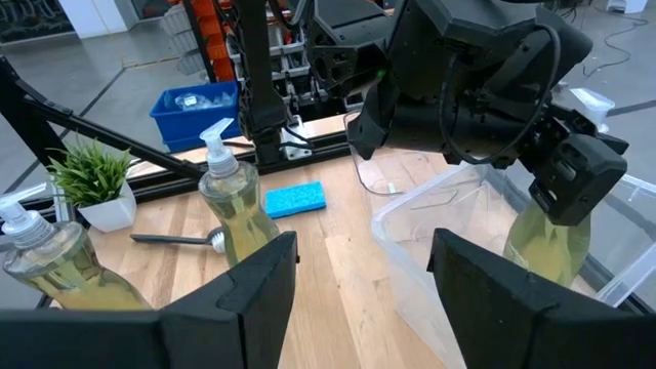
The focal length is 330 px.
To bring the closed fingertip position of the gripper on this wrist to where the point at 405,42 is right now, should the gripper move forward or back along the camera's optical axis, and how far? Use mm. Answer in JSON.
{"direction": "forward", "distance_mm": 95}

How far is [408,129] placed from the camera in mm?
239

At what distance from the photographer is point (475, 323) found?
7.9 centimetres

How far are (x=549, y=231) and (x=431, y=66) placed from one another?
156 millimetres

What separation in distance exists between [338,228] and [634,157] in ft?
7.151

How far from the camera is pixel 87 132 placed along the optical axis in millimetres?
556

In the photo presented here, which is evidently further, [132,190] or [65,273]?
[132,190]

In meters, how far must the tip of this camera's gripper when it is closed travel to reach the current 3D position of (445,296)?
0.030

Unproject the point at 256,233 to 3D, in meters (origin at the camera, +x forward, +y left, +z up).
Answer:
(0.375, 0.083, -0.055)

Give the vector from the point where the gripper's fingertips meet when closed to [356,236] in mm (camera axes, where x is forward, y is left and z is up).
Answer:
(412, -32, -62)

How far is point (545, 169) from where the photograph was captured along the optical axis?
0.229 meters

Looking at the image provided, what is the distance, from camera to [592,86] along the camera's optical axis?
254.3cm

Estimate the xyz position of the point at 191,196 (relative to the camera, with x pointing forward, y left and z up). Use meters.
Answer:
(0.659, 0.277, -0.023)

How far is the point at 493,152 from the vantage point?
0.254m

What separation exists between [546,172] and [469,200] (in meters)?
0.244

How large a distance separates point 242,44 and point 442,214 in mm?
374

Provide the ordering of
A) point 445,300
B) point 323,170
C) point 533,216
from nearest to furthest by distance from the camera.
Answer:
point 445,300, point 533,216, point 323,170

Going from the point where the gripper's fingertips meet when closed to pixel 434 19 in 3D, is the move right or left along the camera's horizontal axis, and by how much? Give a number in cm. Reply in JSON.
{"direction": "right", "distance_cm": 4.6}

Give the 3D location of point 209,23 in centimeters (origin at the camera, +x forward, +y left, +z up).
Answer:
(238.2, 87.2, 117.9)

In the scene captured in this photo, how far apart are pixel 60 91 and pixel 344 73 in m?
4.672

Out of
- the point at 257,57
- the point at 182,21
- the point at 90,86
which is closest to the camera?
the point at 257,57

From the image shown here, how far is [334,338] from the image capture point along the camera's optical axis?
0.396 metres

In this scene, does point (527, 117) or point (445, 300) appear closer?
point (445, 300)

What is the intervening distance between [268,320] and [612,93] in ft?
10.640

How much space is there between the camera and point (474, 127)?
240 millimetres

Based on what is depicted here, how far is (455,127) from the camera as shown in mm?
239

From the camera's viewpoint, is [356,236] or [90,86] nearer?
[356,236]
